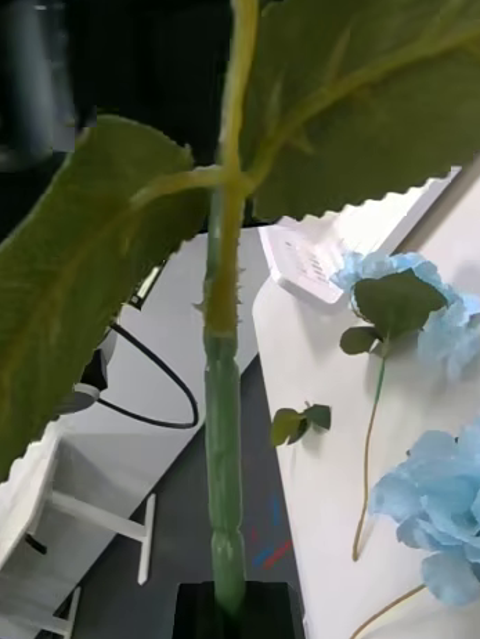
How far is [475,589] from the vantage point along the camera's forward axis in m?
0.32

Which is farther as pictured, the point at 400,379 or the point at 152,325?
the point at 152,325

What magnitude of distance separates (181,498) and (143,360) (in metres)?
0.81

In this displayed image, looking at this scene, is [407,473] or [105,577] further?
[105,577]

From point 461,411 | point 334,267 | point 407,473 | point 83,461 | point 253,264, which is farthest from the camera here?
point 83,461

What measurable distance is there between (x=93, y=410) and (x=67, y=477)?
0.53 metres

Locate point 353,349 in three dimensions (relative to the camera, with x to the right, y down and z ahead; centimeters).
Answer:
(13.3, 3.5, 64.2)

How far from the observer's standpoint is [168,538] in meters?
2.90

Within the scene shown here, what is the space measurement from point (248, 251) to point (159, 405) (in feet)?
3.41

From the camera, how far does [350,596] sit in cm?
51.3

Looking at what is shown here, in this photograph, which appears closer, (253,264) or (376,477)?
(376,477)

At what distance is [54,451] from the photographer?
3.05m

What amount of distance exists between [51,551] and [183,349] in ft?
5.58

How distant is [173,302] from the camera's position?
274.9 cm

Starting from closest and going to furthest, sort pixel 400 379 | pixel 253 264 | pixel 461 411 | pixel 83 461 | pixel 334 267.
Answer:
1. pixel 461 411
2. pixel 400 379
3. pixel 334 267
4. pixel 253 264
5. pixel 83 461

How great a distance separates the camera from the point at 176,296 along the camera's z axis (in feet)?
8.99

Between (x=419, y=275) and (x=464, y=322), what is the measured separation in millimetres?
108

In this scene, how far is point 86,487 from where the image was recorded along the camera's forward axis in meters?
3.28

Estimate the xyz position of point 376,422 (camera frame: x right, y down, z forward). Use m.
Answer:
(0.152, 0.115, 0.606)

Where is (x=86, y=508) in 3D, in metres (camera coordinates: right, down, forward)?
(-0.892, 1.098, 3.106)

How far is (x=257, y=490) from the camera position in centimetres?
233.5

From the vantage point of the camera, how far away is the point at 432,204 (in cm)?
72.3

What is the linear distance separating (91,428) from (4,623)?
1.66 meters
